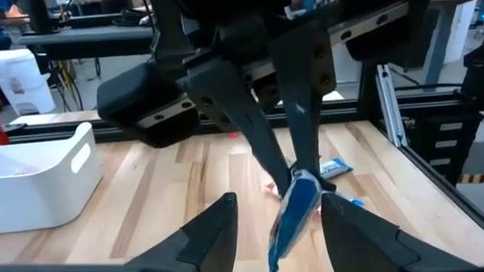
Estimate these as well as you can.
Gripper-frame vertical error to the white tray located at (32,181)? Down: 7.5cm.
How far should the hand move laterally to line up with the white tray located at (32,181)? Left: 24.6cm.
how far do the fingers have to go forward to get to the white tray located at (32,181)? About 17.8cm.
